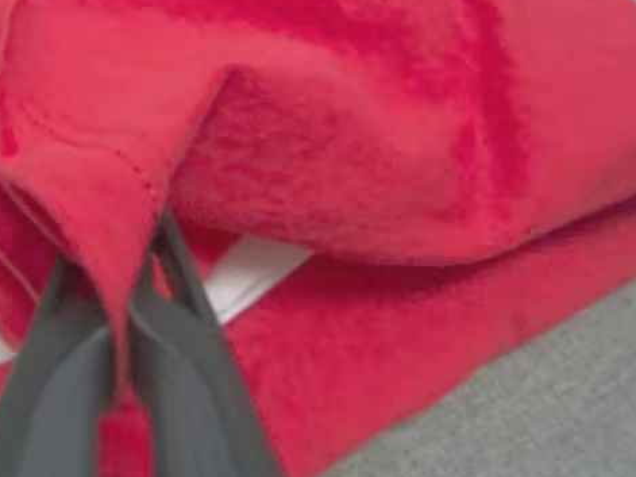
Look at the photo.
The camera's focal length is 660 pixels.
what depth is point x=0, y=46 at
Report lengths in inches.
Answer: 4.4 in
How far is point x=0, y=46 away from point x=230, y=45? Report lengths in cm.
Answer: 4.9 cm
